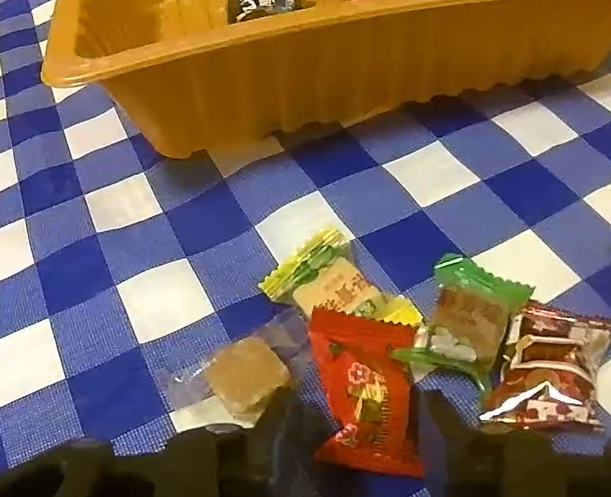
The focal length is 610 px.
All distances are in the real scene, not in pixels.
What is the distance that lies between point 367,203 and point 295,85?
0.172 ft

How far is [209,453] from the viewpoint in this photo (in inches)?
3.63

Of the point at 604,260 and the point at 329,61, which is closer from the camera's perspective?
the point at 604,260

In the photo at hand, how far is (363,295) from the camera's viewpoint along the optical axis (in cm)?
18.4

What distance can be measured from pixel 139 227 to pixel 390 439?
0.421 ft

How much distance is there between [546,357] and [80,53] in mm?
180

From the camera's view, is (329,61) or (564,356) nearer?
(564,356)

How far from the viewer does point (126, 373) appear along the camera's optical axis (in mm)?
185

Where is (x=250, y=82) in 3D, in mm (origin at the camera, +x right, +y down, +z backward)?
(-20, -60, -216)

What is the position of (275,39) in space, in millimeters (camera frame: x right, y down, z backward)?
(-11, -70, -198)

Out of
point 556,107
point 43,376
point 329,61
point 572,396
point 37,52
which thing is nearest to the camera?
point 572,396

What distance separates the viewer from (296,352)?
0.18 m

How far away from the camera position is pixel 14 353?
0.19 metres

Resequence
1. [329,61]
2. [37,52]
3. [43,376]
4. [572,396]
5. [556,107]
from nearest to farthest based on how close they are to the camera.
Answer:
[572,396], [43,376], [329,61], [556,107], [37,52]

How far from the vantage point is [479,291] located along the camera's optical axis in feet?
0.57

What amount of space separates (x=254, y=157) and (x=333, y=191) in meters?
0.04

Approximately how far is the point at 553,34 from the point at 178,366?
0.20 m

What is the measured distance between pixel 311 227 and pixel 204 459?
0.441 feet

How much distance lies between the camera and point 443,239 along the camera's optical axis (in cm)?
20.6

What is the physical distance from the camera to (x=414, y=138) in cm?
24.2

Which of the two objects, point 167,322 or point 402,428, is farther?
point 167,322

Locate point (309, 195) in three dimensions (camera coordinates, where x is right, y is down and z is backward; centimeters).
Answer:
(0.1, -2.0, -22.7)

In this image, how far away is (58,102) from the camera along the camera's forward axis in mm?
293
